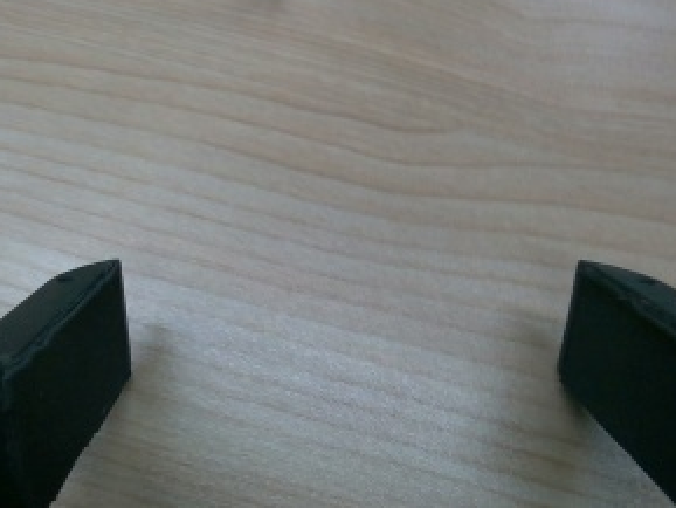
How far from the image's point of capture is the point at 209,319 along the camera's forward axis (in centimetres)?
10.5

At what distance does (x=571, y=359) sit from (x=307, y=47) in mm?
102

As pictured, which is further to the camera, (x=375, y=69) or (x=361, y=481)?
(x=375, y=69)

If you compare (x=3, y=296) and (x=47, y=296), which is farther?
(x=3, y=296)

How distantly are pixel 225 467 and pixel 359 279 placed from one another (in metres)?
0.05

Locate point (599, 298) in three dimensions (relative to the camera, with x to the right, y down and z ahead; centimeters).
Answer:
(4.0, 0.7, 8.1)

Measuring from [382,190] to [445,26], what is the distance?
0.196 ft

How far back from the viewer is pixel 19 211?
11.3cm

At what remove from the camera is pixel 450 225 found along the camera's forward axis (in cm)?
11.9

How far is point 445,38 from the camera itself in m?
0.15

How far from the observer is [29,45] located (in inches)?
5.31

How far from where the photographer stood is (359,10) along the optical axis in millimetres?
149

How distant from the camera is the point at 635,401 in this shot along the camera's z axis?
75 millimetres

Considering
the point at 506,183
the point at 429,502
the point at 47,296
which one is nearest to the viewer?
the point at 47,296

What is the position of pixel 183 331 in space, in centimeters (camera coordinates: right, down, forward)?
(-3.2, 1.6, 10.4)

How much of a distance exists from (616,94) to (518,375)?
84mm

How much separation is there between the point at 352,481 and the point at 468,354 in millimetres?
35

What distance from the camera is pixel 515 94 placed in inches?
5.44

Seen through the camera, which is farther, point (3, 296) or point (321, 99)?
point (321, 99)

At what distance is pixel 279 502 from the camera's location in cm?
9.0

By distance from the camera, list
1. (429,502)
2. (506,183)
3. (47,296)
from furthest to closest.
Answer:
(506,183) > (429,502) > (47,296)

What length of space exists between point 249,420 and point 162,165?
0.06 metres

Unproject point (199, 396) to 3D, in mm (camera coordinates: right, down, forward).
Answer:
(-27, 28, 99)
